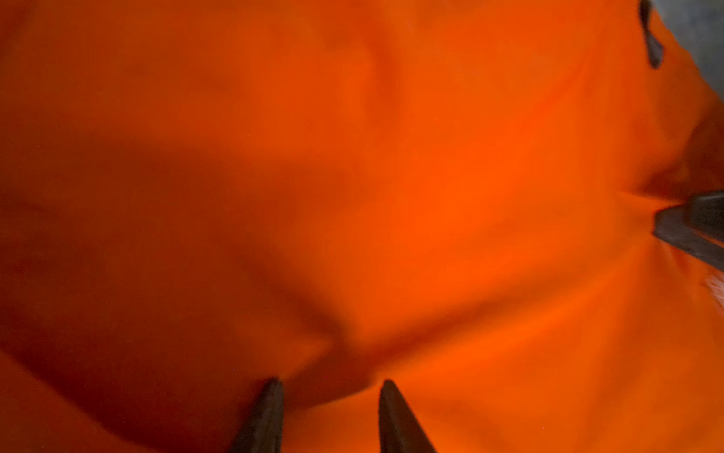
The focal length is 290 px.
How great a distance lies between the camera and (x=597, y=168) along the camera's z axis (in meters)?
0.158

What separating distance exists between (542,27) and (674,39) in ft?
0.401

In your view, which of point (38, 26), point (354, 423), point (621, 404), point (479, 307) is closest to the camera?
point (38, 26)

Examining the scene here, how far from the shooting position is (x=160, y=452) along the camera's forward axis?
3.01 inches

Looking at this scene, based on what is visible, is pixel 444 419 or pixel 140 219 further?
pixel 444 419

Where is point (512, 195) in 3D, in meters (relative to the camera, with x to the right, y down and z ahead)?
(0.062, -0.012, 0.129)

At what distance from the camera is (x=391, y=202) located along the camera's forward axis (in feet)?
0.342

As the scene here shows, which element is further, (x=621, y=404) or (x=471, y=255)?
(x=621, y=404)

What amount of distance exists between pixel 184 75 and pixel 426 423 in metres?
0.136

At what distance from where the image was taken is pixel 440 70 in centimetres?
10.9

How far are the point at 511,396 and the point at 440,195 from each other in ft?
0.284

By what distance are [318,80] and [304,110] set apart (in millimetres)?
10

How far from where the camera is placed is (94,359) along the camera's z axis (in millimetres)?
70

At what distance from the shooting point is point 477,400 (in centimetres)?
12.3

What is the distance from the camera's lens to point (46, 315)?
0.065 m

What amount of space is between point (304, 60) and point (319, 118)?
1.7 centimetres

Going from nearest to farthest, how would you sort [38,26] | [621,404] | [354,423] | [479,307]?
[38,26] < [354,423] < [479,307] < [621,404]

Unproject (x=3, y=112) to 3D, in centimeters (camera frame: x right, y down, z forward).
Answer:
(-8.3, -2.5, 6.0)

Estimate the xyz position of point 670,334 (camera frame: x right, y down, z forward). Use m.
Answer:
(0.167, 0.055, 0.178)

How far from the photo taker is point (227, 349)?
84mm

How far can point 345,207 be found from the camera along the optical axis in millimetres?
97
